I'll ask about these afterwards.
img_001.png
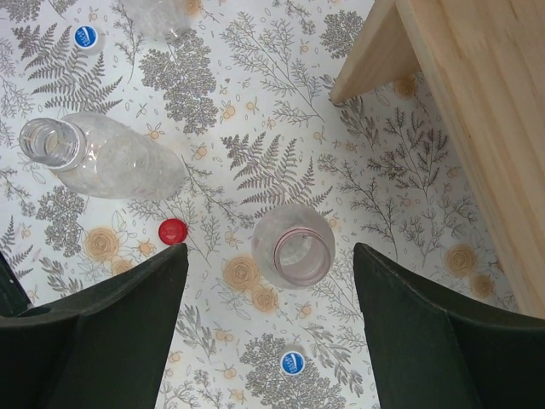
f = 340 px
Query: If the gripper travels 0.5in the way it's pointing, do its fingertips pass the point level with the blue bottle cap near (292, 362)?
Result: No
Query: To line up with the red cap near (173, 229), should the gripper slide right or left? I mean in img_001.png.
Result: left
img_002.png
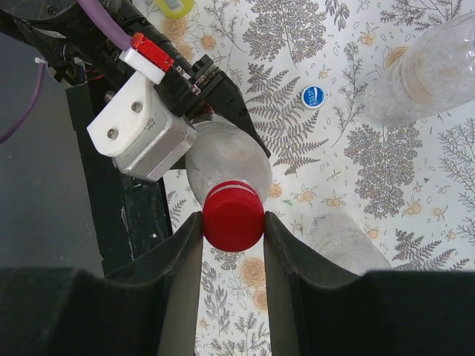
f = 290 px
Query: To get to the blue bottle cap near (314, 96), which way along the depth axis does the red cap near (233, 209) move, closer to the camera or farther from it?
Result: farther
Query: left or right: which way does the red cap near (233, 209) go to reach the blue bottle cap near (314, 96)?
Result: right
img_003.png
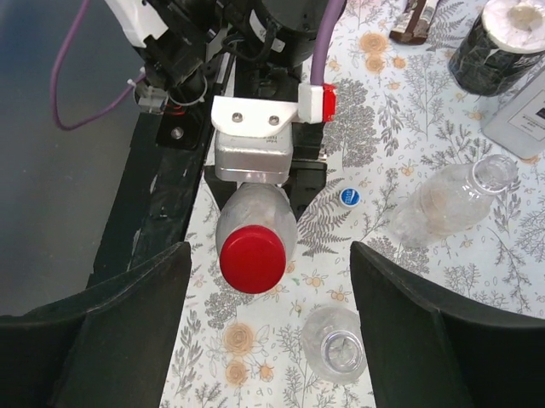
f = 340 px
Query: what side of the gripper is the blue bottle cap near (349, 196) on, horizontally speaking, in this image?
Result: right
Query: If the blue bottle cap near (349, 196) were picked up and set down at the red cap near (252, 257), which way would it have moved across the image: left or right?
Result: left
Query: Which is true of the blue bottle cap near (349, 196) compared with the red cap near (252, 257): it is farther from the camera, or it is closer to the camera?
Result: farther
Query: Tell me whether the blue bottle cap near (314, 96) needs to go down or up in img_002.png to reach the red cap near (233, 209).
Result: down
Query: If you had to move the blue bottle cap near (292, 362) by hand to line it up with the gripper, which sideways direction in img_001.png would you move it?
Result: left
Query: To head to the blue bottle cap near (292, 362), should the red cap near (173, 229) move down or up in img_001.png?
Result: down
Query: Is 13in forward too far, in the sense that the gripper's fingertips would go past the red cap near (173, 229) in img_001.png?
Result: Yes
